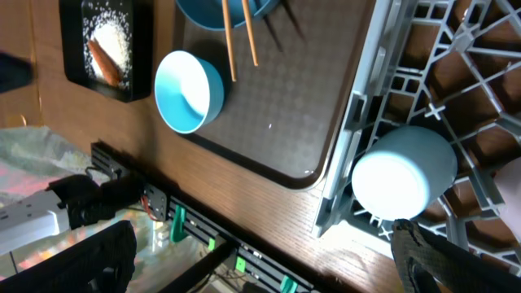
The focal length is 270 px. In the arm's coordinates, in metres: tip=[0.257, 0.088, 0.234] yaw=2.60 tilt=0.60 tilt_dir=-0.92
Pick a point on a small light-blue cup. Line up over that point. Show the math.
Small light-blue cup: at (189, 89)
Spot straight below the gripper: (373, 139)
Gap right in the image ~ -0.294 m
Gap up in the image ~ 0.050 m
Image right, in the arm's axes = (cos(yaw), sin(yaw)) = (cos(2.60), sin(2.60)) = (-0.857, 0.516)
Image up, in the arm's axes = (-sin(yaw), cos(yaw)) = (-0.516, -0.857)
Move = gap right * image right + gap up * image up = -0.294 * (-0.857, 0.516) + 0.050 * (-0.516, -0.857) = (0.226, -0.195) m
New position = tip + move = (0.257, 0.088) + (0.226, -0.195) = (0.483, -0.107) m
Length of the move = sqrt(0.226**2 + (-0.195)**2) = 0.298 m
Lined up already (within 0.02 m)? 0.298 >= 0.02, so no
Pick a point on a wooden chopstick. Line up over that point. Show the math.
Wooden chopstick: at (250, 32)
Spot straight below the gripper: (373, 139)
Gap right in the image ~ -0.130 m
Gap up in the image ~ 0.113 m
Image right, in the arm's axes = (cos(yaw), sin(yaw)) = (cos(2.60), sin(2.60)) = (-0.857, 0.516)
Image up, in the arm's axes = (-sin(yaw), cos(yaw)) = (-0.516, -0.857)
Move = gap right * image right + gap up * image up = -0.130 * (-0.857, 0.516) + 0.113 * (-0.516, -0.857) = (0.053, -0.164) m
New position = tip + move = (0.257, 0.088) + (0.053, -0.164) = (0.310, -0.076) m
Length of the move = sqrt(0.053**2 + (-0.164)**2) = 0.172 m
Lined up already (within 0.02 m)? 0.172 >= 0.02, so no
